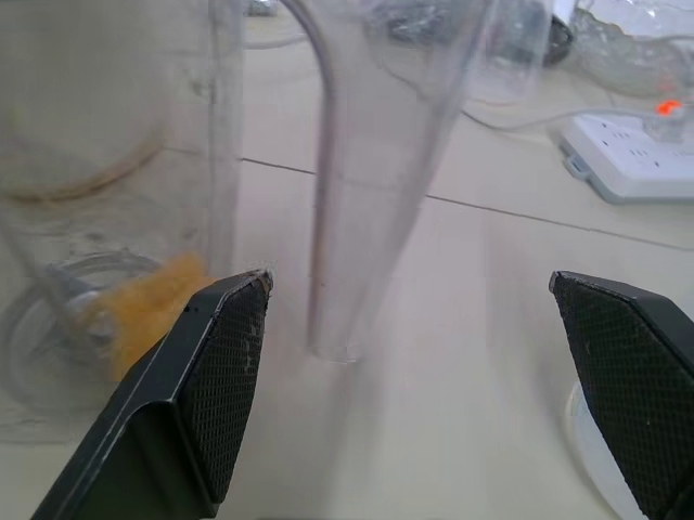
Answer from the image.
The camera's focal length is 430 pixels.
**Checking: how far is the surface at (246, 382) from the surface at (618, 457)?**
Best guess: 6.7 cm.

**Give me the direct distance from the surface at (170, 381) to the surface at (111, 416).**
That's roughly 0.8 cm.

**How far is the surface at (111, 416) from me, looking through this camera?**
Depth: 5.5 cm.

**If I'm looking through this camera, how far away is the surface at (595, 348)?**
It's 8.2 cm away.

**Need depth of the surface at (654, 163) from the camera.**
Depth: 35.4 cm.

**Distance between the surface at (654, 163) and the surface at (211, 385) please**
They're about 41.2 cm apart.

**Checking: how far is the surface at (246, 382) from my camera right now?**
That's 8.1 cm.

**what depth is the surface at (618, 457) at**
Close to 7.4 cm.

